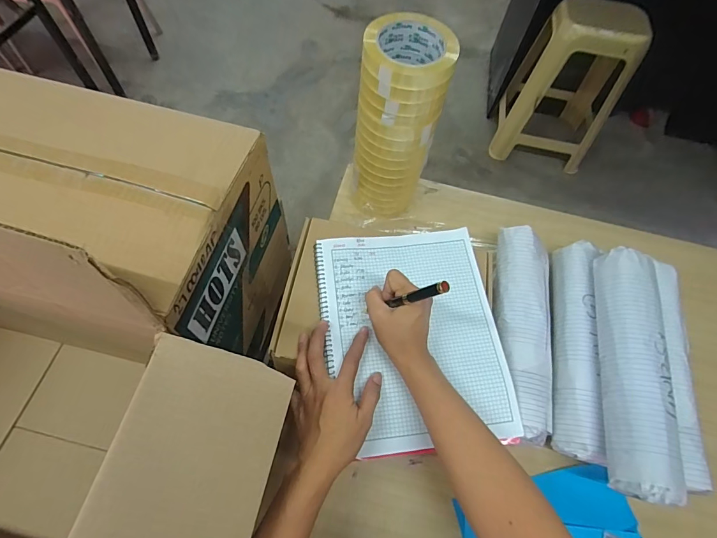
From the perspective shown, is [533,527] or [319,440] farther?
[319,440]

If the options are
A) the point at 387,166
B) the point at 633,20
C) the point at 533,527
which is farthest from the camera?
the point at 633,20

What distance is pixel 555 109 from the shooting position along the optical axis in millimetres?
2409

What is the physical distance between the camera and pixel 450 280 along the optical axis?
54.2 centimetres

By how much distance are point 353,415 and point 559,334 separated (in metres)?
0.34

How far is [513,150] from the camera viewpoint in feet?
6.85

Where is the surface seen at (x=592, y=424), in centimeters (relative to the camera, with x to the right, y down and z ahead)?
(29.5, 19.7, 48.3)

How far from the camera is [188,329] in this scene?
1.429 ft

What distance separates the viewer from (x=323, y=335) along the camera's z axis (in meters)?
0.47

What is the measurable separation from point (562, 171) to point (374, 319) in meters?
2.07

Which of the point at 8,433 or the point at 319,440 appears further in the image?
the point at 8,433

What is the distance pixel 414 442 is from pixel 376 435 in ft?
0.15

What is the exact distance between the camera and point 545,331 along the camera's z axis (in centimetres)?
53.5

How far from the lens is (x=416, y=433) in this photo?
448 millimetres

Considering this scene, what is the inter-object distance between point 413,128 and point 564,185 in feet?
6.42

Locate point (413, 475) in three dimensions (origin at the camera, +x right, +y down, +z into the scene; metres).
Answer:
(0.072, 0.271, 0.505)

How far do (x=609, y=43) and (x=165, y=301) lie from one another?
201.5cm

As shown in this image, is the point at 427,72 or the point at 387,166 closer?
the point at 427,72

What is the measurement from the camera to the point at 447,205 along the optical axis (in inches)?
27.79

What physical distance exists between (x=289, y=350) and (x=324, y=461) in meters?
0.14

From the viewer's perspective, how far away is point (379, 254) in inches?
21.59

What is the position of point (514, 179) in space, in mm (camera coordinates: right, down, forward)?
(878, -505, 2159)

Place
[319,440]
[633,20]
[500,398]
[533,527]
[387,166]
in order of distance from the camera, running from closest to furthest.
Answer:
[533,527] < [319,440] < [500,398] < [387,166] < [633,20]
